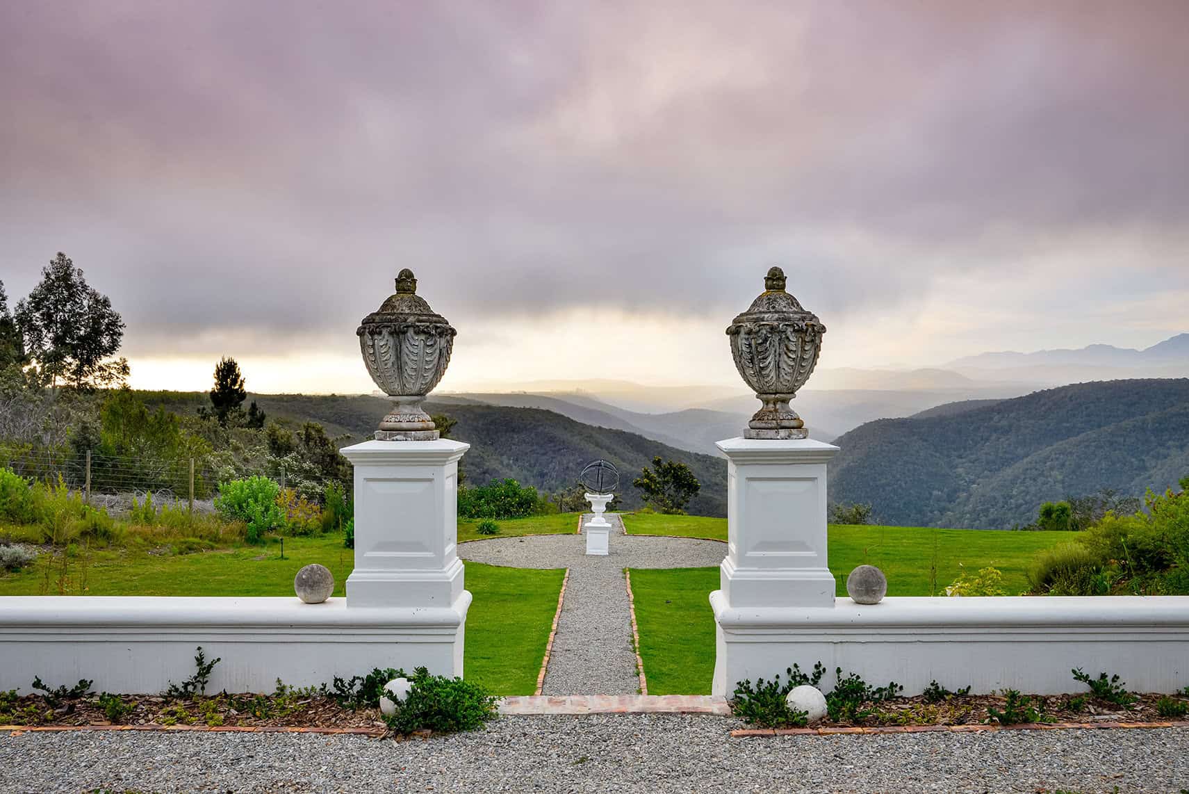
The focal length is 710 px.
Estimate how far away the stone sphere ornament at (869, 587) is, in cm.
409.8
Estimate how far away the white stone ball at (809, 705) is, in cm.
378.7
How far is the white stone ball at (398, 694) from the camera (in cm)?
379.7
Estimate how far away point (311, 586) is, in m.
4.13
